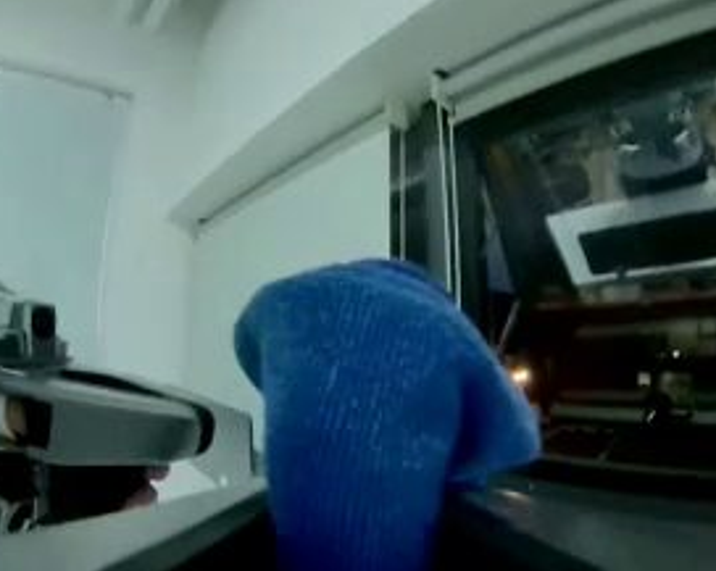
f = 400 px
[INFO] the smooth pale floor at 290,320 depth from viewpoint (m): no smooth pale floor in view
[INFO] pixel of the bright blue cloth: 361,453
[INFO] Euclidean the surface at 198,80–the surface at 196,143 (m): 0.42
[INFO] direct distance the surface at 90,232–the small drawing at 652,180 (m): not found
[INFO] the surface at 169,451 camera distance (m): 0.15
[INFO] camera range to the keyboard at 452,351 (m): no keyboard in view
